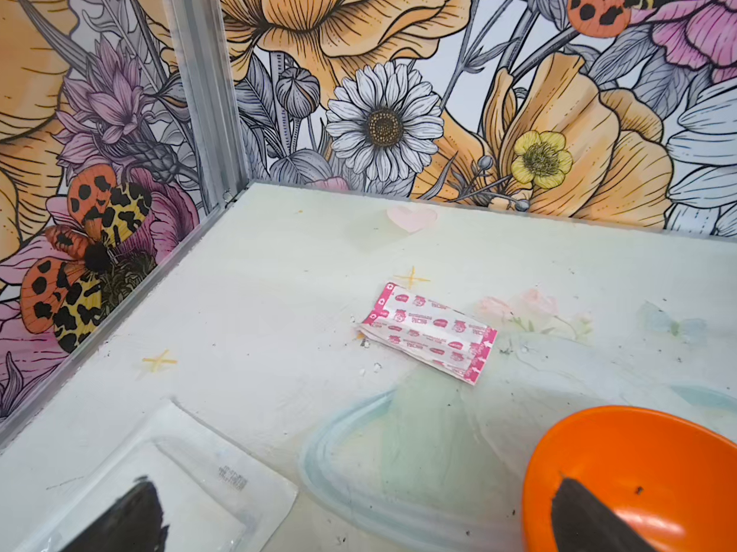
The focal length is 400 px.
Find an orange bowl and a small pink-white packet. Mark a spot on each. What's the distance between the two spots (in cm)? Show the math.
Orange bowl: pixel (725, 517), depth ≈ 17.3 cm
Small pink-white packet: pixel (410, 322), depth ≈ 29.3 cm
Difference across the image ≈ 13.8 cm
Depth difference = 29.3 − 17.3 = 12.0 cm
Total distance = √(difference across the image² + depth difference²) = √(13.8² + 12.0²) = 18.3 cm
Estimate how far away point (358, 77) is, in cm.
41.4
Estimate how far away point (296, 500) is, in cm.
20.1
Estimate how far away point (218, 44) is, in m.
0.422
